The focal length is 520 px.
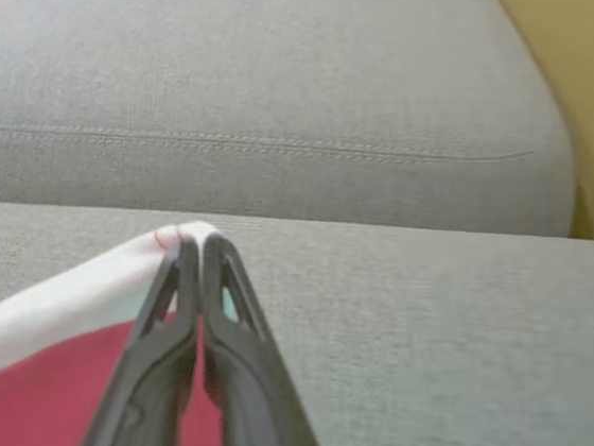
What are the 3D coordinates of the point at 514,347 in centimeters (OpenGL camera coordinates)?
(8.4, -4.9, -22.4)

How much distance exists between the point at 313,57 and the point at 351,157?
0.315ft

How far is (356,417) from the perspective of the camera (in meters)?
0.189

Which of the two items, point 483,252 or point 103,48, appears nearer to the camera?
point 483,252

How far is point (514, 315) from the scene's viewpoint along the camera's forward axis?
0.787 feet

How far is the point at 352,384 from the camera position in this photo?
7.85 inches

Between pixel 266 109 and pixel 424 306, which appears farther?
pixel 266 109

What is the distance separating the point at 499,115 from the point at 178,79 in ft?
0.784

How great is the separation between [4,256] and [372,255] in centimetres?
18.0

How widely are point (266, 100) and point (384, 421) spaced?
26.4cm

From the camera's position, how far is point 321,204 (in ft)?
1.277

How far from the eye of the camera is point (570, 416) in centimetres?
20.2

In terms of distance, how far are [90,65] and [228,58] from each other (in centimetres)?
11.4

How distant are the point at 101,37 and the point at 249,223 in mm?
258

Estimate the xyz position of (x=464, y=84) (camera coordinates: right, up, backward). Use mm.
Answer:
(124, 105, -425)

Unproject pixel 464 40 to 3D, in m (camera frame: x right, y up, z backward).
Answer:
(0.139, 0.155, -0.473)

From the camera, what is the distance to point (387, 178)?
386 millimetres

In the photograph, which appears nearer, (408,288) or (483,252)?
(408,288)

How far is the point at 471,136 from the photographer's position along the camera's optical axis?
1.292 feet

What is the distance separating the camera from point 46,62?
0.406 m

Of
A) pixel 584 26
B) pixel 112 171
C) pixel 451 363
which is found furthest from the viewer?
pixel 584 26

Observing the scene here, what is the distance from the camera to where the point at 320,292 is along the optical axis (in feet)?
0.774

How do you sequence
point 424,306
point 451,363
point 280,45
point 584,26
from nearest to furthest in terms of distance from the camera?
point 451,363 < point 424,306 < point 280,45 < point 584,26
